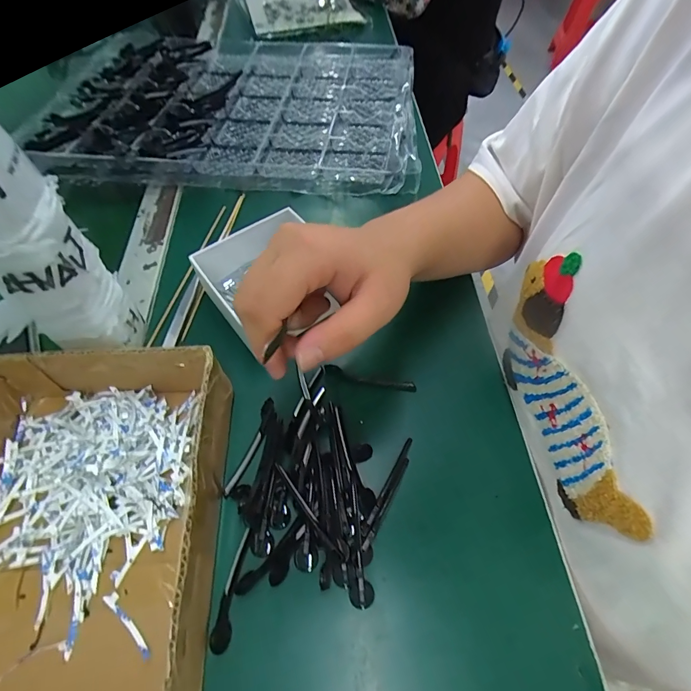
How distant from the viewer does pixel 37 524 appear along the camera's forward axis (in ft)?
0.82

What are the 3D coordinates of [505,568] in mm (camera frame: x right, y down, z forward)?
(139, 193, 335)

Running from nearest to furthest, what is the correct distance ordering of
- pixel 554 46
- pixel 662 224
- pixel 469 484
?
pixel 662 224, pixel 469 484, pixel 554 46

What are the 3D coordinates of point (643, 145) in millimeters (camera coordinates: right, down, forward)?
(150, -100, 194)

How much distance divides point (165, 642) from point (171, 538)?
54 millimetres

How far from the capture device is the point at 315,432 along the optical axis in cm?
28.5

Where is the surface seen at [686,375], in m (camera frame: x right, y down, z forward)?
(0.151, 0.013, 0.171)

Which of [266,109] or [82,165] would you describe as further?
[266,109]

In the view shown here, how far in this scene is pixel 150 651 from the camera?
0.21m

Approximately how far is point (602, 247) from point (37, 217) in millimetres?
312

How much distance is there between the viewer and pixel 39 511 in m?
0.25

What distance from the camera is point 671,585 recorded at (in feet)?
0.57

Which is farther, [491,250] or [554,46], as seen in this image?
[554,46]

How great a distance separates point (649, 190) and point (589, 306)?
0.203ft

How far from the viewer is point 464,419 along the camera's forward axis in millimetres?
376

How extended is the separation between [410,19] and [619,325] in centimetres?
80.0

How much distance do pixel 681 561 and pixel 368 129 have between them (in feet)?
1.54

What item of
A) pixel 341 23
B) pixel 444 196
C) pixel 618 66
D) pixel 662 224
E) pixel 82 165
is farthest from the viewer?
pixel 341 23

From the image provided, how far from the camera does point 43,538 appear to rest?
9.60 inches

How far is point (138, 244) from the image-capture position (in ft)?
1.31

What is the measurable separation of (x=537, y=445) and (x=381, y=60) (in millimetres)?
565

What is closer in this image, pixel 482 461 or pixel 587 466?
pixel 587 466

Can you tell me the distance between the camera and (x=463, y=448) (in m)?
0.38
